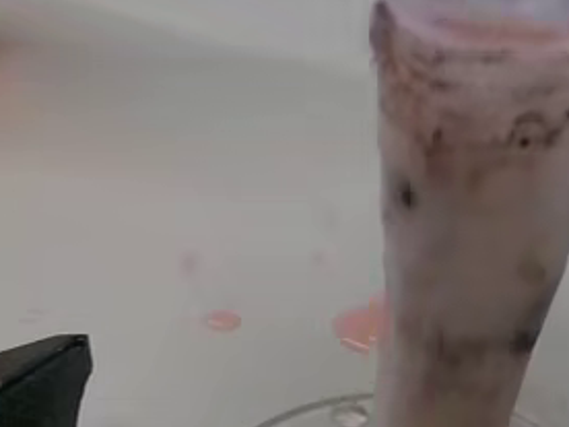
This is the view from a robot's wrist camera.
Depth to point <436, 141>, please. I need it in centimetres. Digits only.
5.9
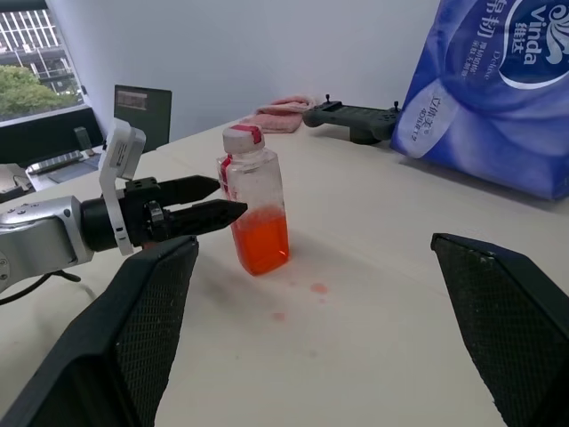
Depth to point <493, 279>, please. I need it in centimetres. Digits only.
7.5
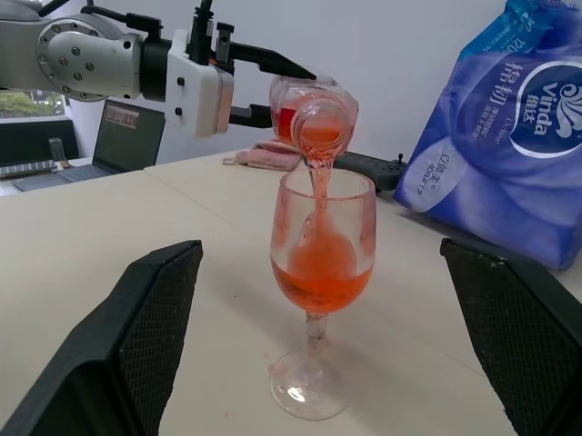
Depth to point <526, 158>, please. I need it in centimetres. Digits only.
47.1
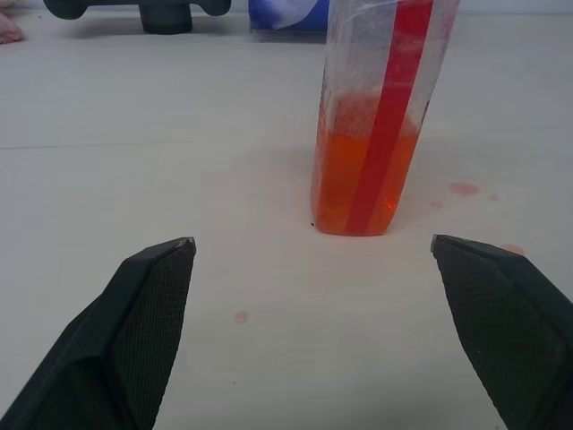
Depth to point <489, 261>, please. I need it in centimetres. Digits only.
7.7
